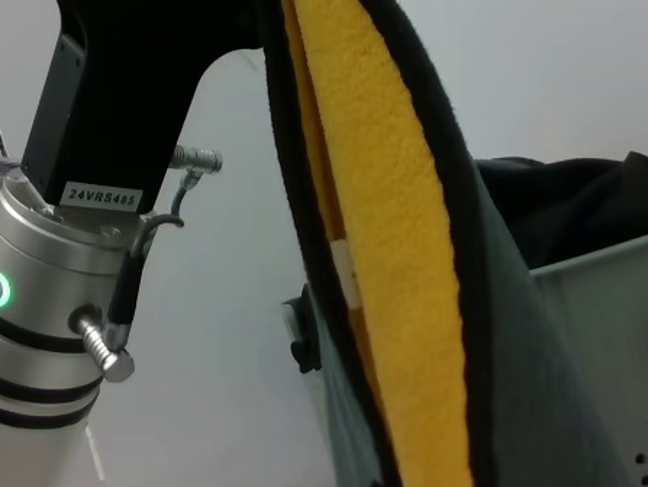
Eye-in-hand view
**Question:** Quick check: how far is the surface at x=290, y=400 from the surface at x=509, y=78? (Unit: inches) Use a full sentence.
**Answer:** The real-world distance between the surface at x=290, y=400 and the surface at x=509, y=78 is approximately 13.9 inches.

**Question:** Measure the straight-line distance from the surface at x=225, y=64 to the surface at x=235, y=209. (Unit: inches) Use a full sentence.
**Answer:** The surface at x=235, y=209 lies at a distance from the surface at x=225, y=64 of about 5.4 inches.

**Question:** What's the spatial distance between the surface at x=164, y=303 and the surface at x=219, y=331? (Unit: inches) Use a full sentence.
**Answer:** The segment joining the surface at x=164, y=303 and the surface at x=219, y=331 has a length of 2.2 inches.

